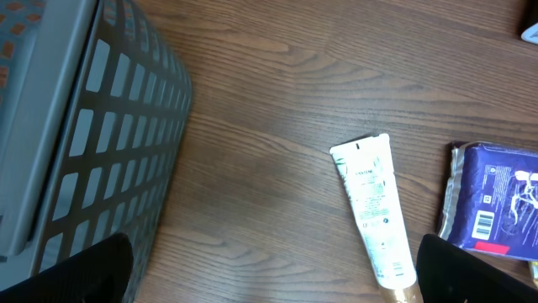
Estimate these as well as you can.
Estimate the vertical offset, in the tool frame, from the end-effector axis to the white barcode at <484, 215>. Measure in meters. 0.133 down
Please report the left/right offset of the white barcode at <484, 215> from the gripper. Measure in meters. 0.250 to the right
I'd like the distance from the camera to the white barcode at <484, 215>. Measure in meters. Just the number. 0.315
